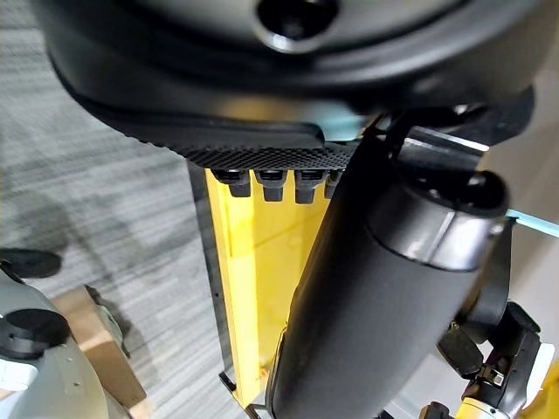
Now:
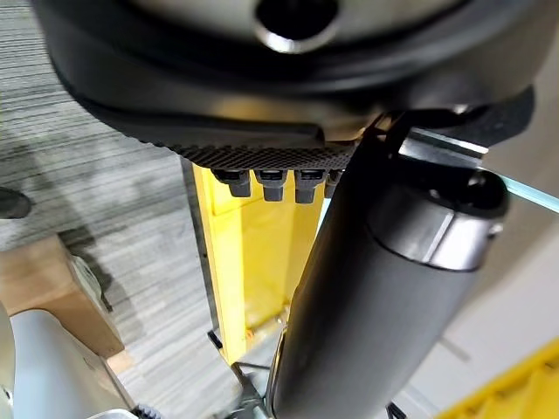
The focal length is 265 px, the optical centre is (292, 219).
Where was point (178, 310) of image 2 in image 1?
[192, 352]
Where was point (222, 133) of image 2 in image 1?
on the gripper
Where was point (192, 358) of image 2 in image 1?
[205, 403]
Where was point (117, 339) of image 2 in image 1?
[140, 387]
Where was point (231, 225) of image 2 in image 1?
[246, 264]
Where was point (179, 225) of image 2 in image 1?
[193, 267]
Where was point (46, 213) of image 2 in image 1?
[75, 266]
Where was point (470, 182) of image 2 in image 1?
on the gripper
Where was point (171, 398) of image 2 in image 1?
out of view
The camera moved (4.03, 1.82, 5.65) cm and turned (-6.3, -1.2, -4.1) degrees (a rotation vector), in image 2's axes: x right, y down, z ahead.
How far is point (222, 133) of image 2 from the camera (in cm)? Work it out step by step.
Match in image 1: it moves with the camera, so can't triangulate
Depth by eye ≈ 5.6 cm
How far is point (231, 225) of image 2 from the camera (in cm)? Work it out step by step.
Match in image 1: (246, 264)
Lens distortion: small
With the camera's turn undone = (246, 264) rotated by (6.3, 1.2, 4.1) degrees = (250, 231)
Disparity in x = 250 − 231 = 19 px
Pixels from centre = 250 − 292 = -42 px
Depth = (focal length × move right − pixels from centre × move ahead) ÷ disparity = (265 × 4.03 − (-42) × 5.65) ÷ 19 = (1067.95 − (-237.3)) ÷ 19 = 1305.25 ÷ 19 = 68.7 cm
